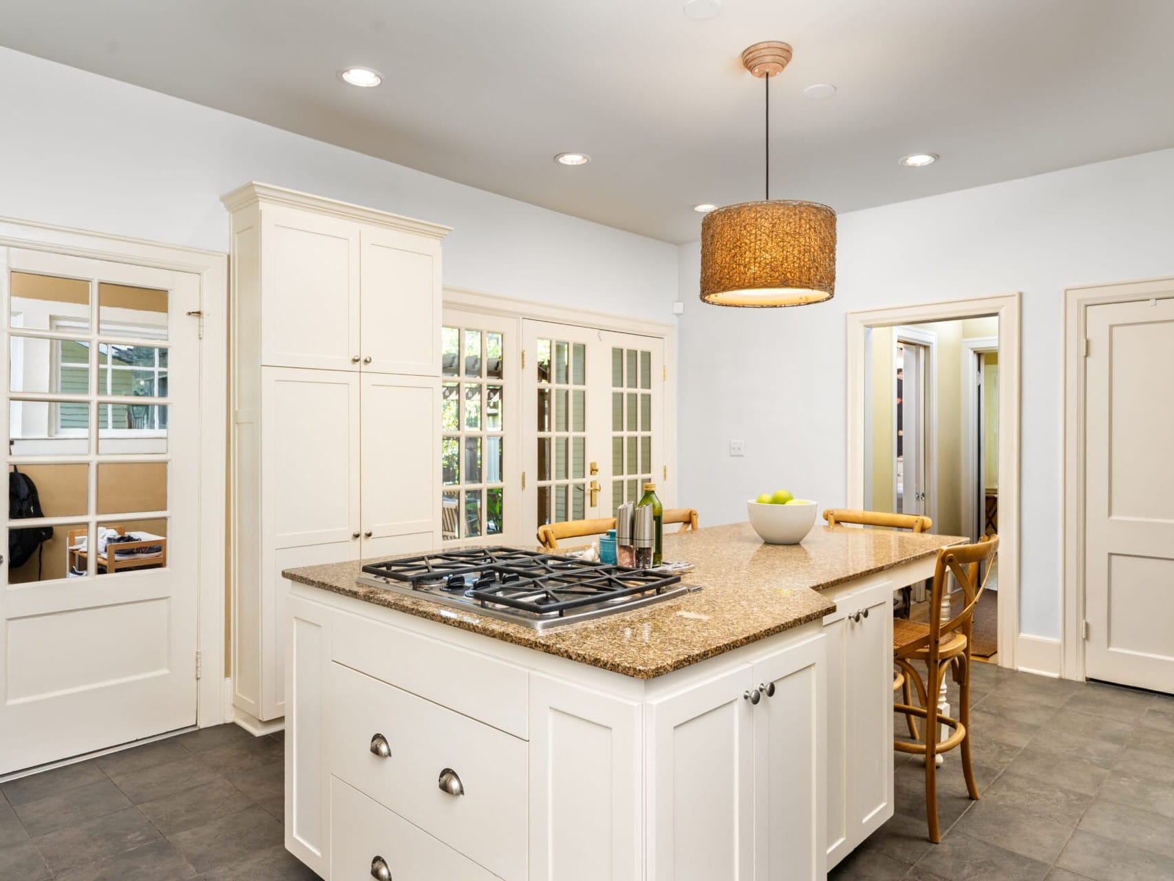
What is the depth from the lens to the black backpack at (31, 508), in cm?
280.5
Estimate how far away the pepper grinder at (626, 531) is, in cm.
207.0
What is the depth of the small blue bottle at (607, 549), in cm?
220.1
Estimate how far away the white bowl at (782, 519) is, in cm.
271.3
